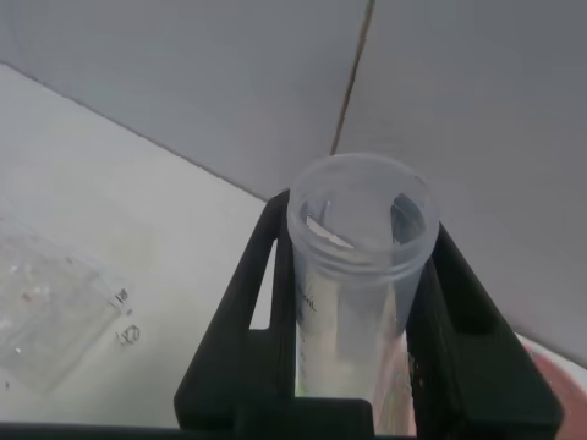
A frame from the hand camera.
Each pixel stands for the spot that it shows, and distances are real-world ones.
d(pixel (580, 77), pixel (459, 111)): 7.0cm
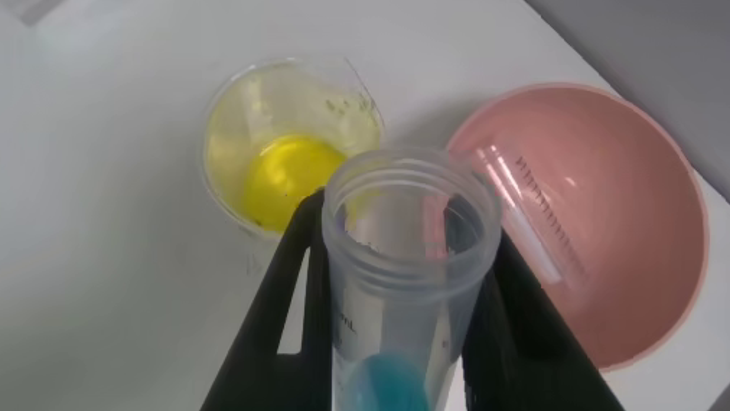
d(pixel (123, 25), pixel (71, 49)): 3.6cm
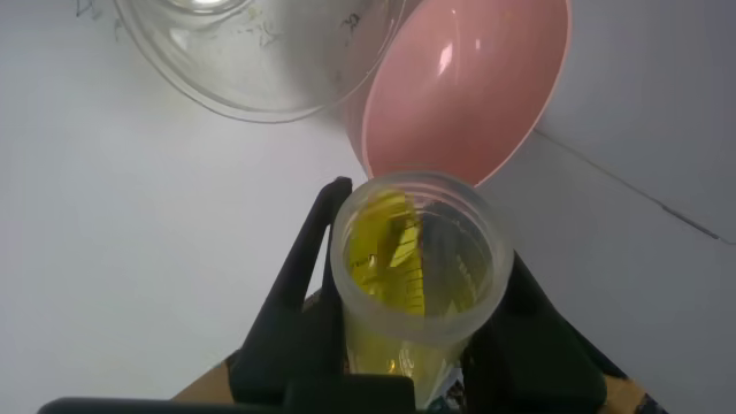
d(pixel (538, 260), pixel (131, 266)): 45.2cm
